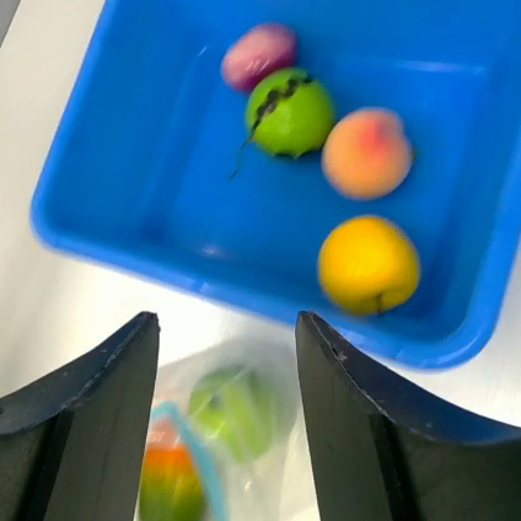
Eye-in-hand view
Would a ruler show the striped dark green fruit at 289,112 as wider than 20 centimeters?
No
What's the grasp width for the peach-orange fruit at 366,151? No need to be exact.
About 7 centimeters
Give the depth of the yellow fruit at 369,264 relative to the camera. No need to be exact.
About 37 centimeters
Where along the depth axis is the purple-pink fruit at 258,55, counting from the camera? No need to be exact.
About 46 centimeters
